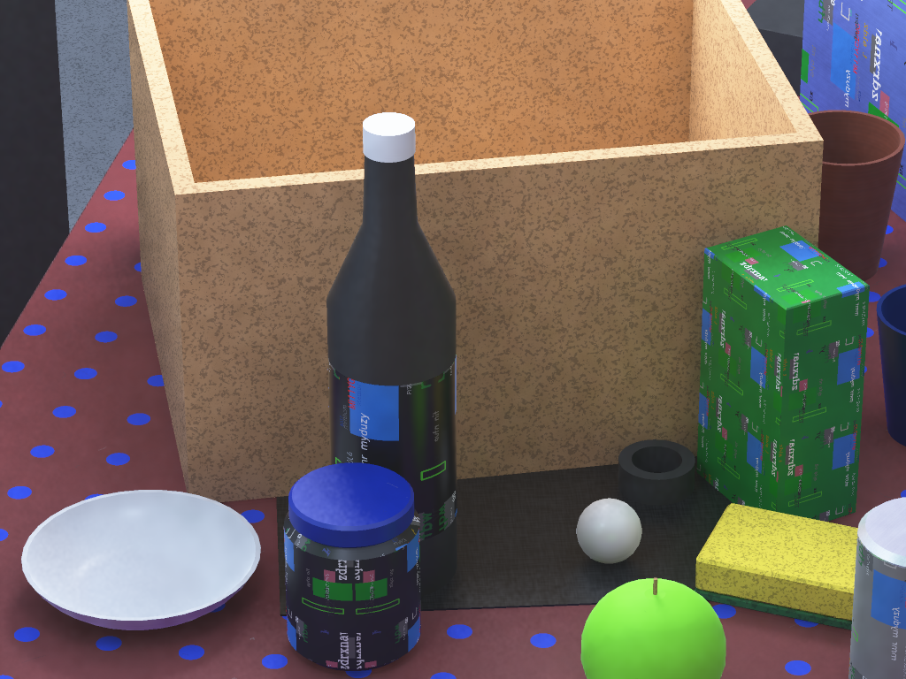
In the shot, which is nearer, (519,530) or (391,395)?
(391,395)

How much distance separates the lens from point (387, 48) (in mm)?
2465

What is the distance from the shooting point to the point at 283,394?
2.250 metres

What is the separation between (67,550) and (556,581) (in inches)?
11.75

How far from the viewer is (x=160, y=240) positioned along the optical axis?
7.612ft

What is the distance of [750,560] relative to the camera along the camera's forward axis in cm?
216.8

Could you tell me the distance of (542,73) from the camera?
249.5 cm

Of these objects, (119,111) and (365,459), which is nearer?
(365,459)

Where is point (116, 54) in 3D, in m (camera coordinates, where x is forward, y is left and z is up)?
(4.440, 0.412, 0.349)

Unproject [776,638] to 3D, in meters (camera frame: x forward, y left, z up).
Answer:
(2.150, -0.192, -0.178)

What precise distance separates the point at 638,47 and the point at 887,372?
0.323 m

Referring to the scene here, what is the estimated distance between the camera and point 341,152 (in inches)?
98.34

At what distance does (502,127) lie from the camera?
8.236 ft

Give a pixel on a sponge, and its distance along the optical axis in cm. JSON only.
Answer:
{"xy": [780, 565], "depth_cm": 216.3}

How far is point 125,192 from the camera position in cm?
265.0

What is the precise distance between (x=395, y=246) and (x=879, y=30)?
2.035ft

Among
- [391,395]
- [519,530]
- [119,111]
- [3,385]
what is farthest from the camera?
[119,111]

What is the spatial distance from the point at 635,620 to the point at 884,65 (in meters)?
0.681

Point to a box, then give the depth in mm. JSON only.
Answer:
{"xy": [781, 376], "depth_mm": 2184}
